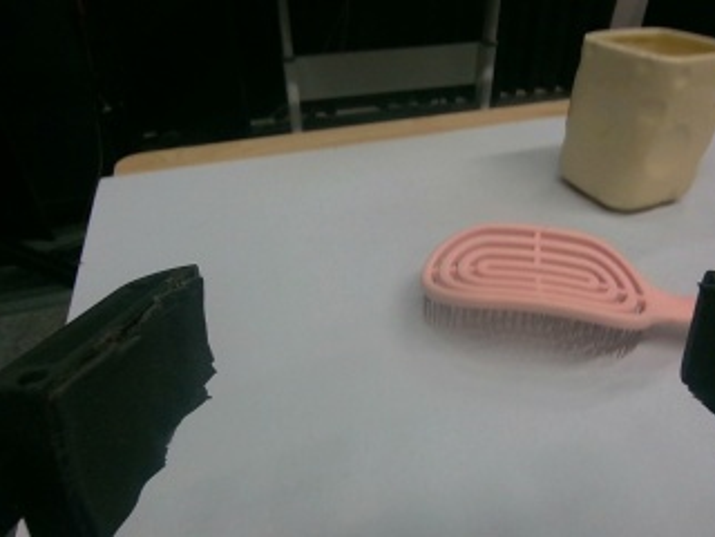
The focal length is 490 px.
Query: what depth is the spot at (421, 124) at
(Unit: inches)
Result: 21.9 inches
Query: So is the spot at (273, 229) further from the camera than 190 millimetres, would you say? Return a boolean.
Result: true
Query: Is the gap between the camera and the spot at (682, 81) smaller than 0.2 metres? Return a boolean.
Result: false
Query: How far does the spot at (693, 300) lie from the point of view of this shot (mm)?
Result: 237 millimetres
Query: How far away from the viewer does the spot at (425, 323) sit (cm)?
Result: 26.5 centimetres
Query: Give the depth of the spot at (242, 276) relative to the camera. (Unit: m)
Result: 0.305 metres
